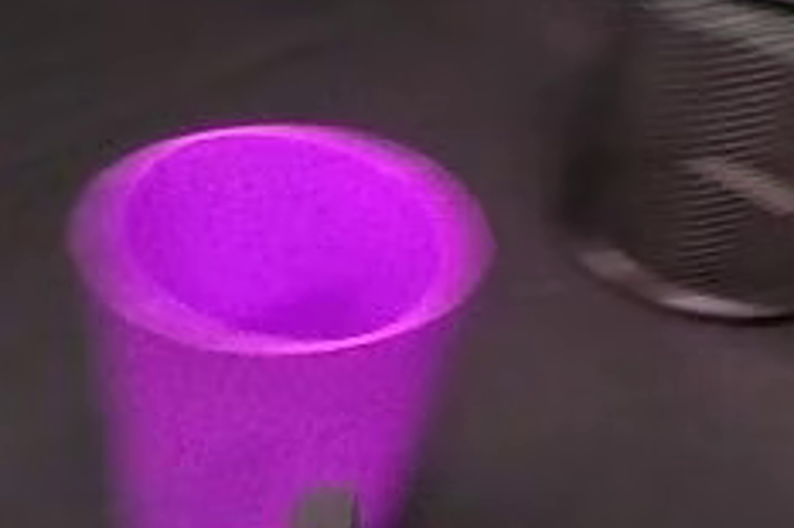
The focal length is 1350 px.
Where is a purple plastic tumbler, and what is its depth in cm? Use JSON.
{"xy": [270, 373], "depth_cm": 20.7}
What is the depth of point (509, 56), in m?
0.477
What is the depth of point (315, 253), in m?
0.268
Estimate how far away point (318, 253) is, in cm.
26.8
